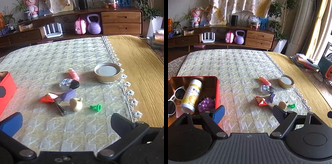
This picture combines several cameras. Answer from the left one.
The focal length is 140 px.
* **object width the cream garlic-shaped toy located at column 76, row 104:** 0.03 meters.
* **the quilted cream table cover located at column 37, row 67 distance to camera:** 0.51 meters.
